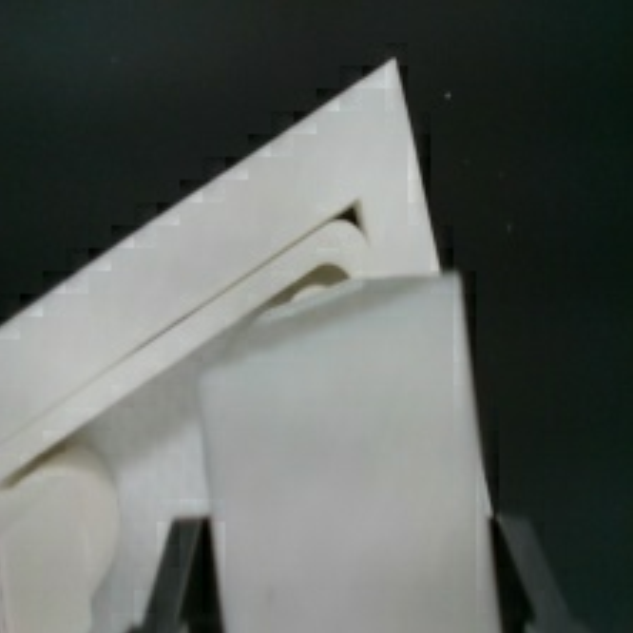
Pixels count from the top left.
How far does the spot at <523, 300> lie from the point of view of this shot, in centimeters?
18.4

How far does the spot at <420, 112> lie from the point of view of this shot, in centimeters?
18.2

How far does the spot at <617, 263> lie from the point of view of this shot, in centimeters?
18.4

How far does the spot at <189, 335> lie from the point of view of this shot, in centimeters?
15.5

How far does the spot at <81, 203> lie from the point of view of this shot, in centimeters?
18.4

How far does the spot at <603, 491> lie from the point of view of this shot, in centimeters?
18.7

